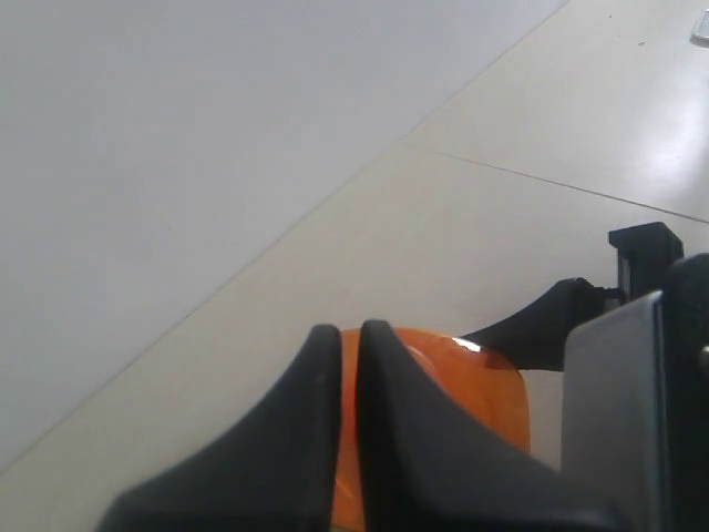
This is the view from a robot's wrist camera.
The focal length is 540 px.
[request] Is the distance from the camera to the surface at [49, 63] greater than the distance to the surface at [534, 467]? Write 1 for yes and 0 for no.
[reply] 1
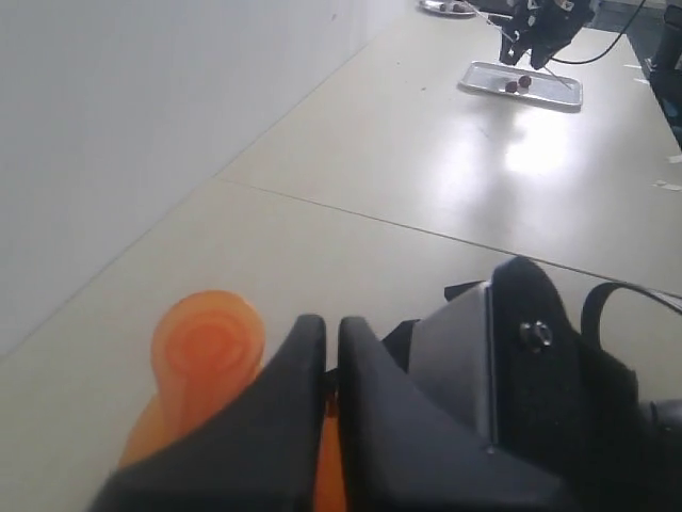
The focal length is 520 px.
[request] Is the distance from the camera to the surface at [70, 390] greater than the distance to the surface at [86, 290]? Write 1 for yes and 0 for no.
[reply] 0
